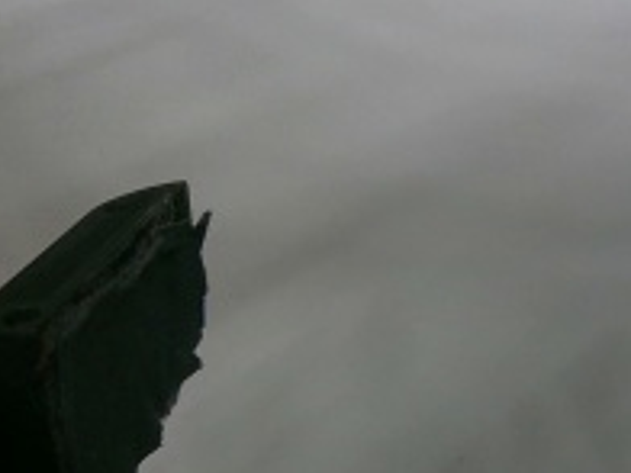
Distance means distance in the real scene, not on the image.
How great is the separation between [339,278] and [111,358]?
0.471 ft

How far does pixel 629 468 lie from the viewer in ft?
0.549

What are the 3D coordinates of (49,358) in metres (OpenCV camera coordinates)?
(-0.024, 0.011, 0.069)

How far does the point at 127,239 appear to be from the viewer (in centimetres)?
8.6

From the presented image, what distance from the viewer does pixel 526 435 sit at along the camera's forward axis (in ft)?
0.578

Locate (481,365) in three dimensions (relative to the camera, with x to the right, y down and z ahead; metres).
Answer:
(0.046, 0.036, 0.192)

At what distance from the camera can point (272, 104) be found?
0.930 feet

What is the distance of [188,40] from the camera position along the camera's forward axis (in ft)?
1.056

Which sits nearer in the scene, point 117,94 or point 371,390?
point 371,390

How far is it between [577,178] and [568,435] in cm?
10.0

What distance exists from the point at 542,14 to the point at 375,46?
0.275 ft

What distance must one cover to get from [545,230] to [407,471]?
0.310 ft

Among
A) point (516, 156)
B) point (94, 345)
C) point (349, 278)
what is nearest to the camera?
point (94, 345)

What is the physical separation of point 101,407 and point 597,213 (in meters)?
0.192

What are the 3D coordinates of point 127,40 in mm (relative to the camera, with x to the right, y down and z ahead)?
(-84, -89, 326)

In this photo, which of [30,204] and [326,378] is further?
[30,204]

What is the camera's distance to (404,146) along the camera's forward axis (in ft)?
0.850

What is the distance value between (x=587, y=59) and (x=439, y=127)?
8.1cm

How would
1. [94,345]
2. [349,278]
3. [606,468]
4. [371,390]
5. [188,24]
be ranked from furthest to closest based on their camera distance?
[188,24], [349,278], [371,390], [606,468], [94,345]

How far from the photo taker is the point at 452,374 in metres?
0.191

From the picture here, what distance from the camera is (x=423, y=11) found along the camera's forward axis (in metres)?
0.325

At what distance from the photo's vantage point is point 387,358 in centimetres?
19.7

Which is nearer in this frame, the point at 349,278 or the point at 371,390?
the point at 371,390
